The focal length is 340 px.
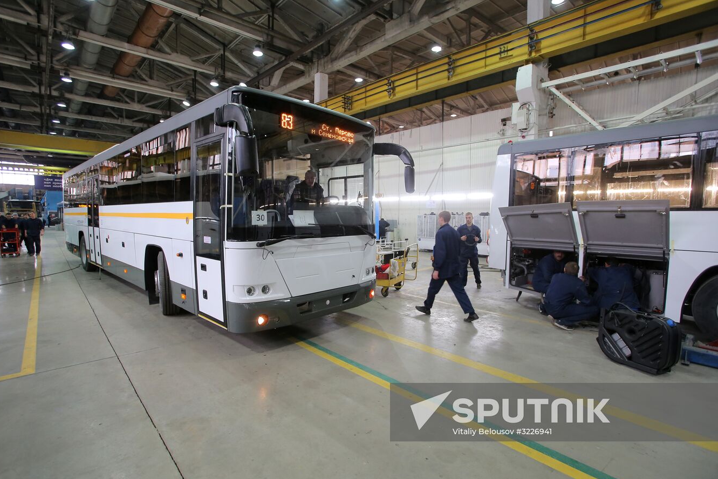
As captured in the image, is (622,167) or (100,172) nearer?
(622,167)

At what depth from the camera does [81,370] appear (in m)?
3.99

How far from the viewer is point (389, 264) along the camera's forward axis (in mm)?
7597

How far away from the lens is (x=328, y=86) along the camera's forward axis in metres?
16.2

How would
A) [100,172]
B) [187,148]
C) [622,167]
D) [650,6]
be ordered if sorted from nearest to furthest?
[187,148] < [622,167] < [650,6] < [100,172]

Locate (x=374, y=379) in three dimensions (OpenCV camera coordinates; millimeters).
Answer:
(176, 1550, 3735)

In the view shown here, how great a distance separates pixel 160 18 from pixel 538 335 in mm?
12439

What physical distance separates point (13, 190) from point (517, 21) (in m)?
54.9

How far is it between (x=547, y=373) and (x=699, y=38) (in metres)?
12.6

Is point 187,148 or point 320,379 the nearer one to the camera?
point 320,379

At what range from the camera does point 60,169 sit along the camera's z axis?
39695mm

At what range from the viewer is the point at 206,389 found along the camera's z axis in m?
3.55

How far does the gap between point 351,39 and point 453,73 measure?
3.95 metres

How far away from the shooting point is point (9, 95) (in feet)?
62.4

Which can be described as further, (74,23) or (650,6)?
(74,23)

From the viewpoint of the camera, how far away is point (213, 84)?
13767 mm

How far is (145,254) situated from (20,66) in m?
12.6

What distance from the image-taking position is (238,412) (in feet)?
10.2

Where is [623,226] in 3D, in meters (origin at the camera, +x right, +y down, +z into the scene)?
(4.03, -0.20, 5.13)

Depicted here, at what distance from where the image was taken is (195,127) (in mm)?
4611

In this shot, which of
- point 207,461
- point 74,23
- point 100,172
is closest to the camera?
point 207,461

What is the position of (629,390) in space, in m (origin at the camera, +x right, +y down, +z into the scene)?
(2.87, 1.60, 3.55)

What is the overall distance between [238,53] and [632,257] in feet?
49.1
